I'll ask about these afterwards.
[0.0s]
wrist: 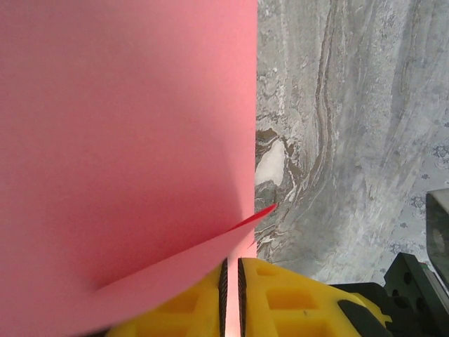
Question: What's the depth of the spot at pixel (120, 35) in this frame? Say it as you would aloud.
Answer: Five centimetres

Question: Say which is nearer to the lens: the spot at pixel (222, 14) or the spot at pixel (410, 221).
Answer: The spot at pixel (222, 14)

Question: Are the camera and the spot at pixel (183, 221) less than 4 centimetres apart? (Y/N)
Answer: N

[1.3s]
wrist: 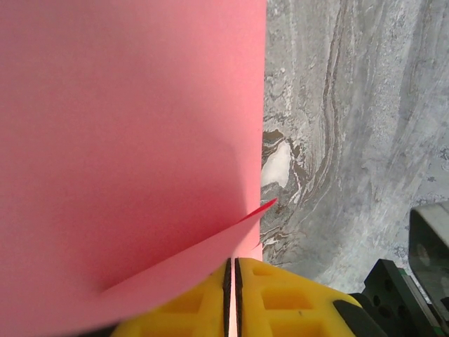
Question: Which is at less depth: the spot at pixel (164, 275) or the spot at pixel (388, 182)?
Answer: The spot at pixel (164, 275)

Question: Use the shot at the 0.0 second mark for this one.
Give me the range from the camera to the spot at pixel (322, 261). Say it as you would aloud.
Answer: Twenty-one centimetres

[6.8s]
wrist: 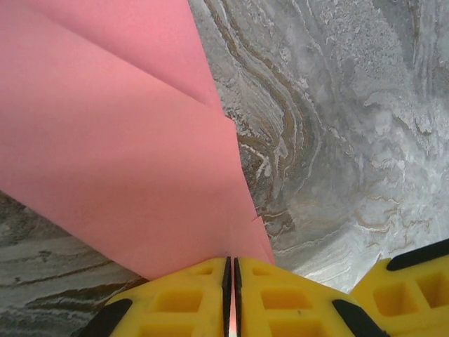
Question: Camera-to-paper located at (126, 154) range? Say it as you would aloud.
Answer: Seven centimetres

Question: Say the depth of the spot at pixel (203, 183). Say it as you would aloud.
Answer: Eight centimetres

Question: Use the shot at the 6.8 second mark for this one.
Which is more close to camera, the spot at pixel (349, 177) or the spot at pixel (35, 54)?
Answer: The spot at pixel (35, 54)

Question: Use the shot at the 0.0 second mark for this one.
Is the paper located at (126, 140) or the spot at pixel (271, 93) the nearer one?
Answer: The paper located at (126, 140)

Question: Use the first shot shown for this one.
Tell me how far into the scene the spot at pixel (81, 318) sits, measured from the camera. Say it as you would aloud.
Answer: Six centimetres

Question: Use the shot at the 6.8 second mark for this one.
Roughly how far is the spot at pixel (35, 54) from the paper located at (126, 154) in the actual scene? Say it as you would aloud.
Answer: Three centimetres

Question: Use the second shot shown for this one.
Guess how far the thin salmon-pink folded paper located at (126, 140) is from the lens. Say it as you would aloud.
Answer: Six centimetres

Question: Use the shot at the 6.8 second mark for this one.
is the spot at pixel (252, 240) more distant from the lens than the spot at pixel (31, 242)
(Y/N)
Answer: Y

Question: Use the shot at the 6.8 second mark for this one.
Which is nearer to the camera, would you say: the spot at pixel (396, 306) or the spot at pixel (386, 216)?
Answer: The spot at pixel (396, 306)

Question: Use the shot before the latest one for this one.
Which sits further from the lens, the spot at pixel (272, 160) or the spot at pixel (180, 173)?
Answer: The spot at pixel (272, 160)

